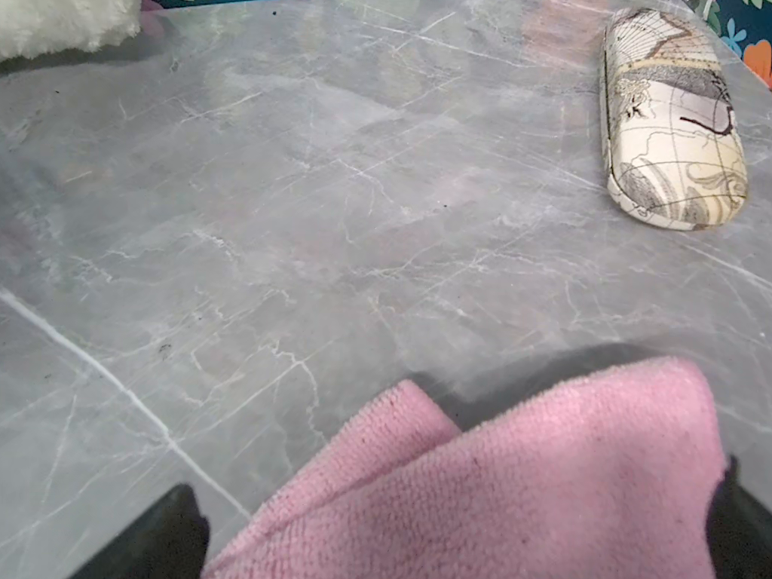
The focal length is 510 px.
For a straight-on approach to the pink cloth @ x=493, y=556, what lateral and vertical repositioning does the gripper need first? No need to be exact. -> The offset is 14 millimeters to the right and 39 millimeters down.
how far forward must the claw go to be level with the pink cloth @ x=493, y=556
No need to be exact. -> Around 17 millimeters forward.
